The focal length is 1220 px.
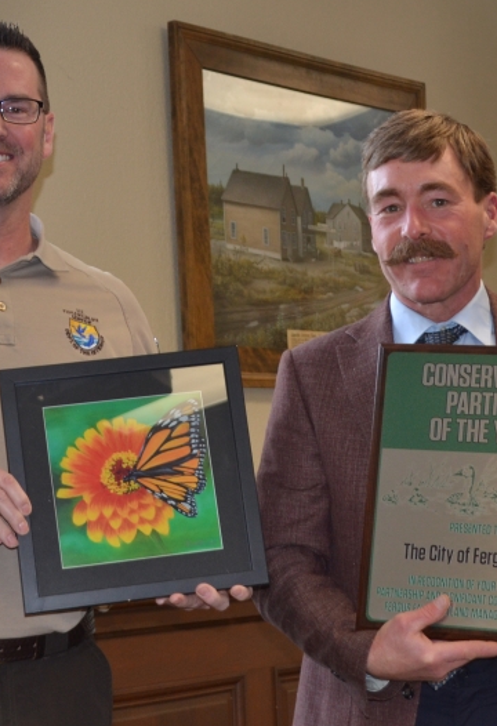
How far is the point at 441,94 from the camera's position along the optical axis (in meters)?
4.36

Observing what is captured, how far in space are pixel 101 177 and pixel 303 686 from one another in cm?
176

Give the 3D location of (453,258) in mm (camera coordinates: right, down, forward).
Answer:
(312, -159, 1859)

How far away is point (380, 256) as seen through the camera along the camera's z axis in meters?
1.93

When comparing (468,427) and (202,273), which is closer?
(468,427)

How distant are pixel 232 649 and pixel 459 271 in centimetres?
156

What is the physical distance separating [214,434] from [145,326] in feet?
1.25

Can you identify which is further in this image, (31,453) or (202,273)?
(202,273)

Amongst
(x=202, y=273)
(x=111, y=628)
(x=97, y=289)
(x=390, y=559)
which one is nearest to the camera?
(x=390, y=559)

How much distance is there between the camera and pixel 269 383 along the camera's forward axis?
361 centimetres

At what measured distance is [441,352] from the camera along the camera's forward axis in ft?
5.64

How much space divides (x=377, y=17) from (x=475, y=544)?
284cm

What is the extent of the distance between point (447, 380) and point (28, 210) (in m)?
0.76

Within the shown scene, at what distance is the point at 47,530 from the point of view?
1745 millimetres

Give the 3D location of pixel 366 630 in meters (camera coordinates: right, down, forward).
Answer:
(0.16, 0.36, 1.66)

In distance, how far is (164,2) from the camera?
136 inches

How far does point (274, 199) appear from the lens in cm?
367

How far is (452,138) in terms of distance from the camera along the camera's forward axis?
1.91 meters

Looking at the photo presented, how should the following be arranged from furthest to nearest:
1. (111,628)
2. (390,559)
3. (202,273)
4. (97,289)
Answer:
(202,273) > (111,628) > (97,289) > (390,559)

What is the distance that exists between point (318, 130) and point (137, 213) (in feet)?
2.62

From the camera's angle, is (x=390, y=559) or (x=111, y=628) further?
(x=111, y=628)

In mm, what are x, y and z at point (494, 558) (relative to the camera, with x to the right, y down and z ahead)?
(333, 264, 1661)

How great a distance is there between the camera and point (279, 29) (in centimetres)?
378
